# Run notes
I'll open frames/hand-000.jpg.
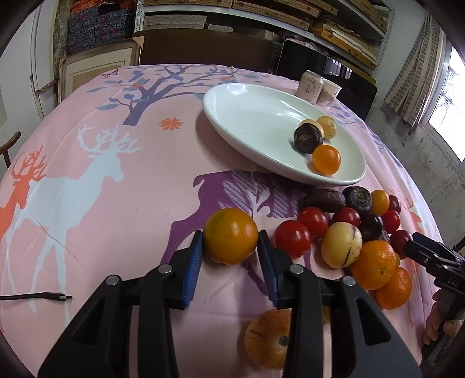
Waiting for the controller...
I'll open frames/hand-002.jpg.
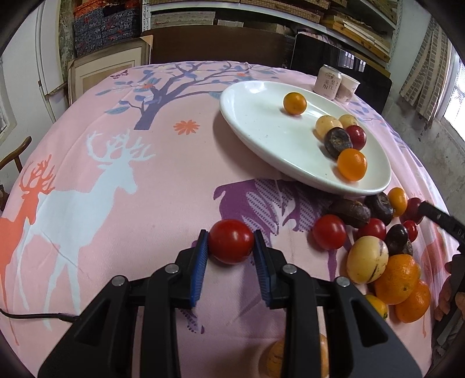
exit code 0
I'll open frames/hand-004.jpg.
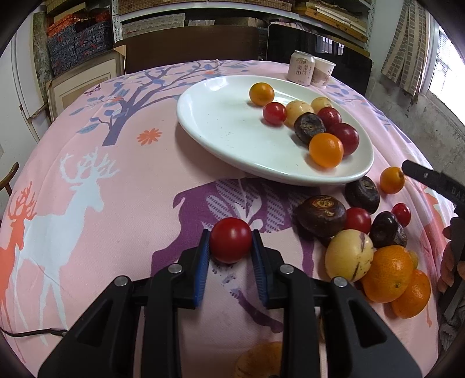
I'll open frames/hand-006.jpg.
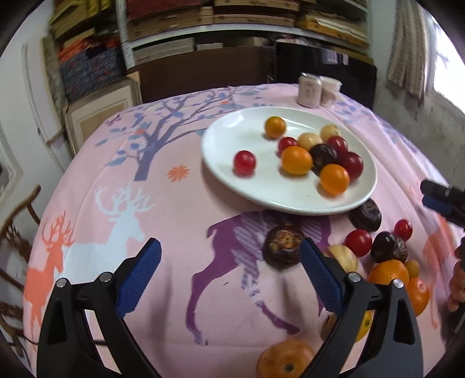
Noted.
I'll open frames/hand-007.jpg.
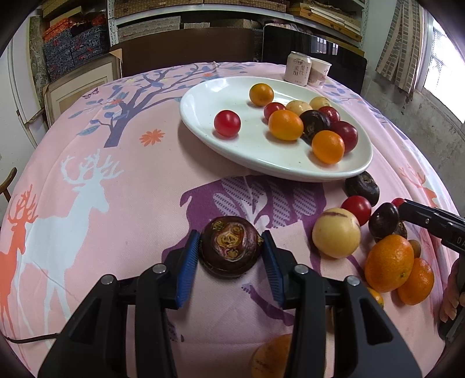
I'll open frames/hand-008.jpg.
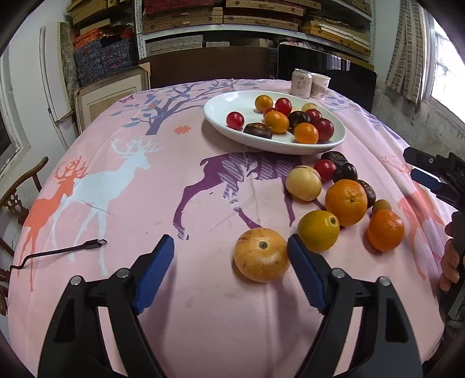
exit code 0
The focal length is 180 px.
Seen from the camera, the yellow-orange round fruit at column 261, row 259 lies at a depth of 11.5 centimeters.
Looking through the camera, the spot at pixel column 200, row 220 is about 17.1 centimeters away.
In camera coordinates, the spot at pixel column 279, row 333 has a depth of 9.7 centimeters.
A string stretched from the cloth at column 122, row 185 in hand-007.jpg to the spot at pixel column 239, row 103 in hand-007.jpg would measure 20.8 centimeters.
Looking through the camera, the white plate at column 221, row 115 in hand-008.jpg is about 30.9 centimeters away.
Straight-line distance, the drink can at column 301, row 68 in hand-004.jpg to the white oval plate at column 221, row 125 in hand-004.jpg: 32.5 centimeters.
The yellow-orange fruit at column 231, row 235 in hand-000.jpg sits 10.3 centimeters from the camera.
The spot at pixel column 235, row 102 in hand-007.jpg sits 25.6 centimeters from the camera.
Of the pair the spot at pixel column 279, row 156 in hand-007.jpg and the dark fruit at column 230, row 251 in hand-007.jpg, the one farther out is the spot at pixel column 279, row 156 in hand-007.jpg.
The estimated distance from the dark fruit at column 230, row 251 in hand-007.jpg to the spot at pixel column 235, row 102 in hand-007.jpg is 23.2 centimeters.
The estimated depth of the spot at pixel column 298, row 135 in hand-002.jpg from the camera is 22.1 centimeters.
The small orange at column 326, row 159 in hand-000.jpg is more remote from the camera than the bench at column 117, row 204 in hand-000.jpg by 5.0 centimeters.
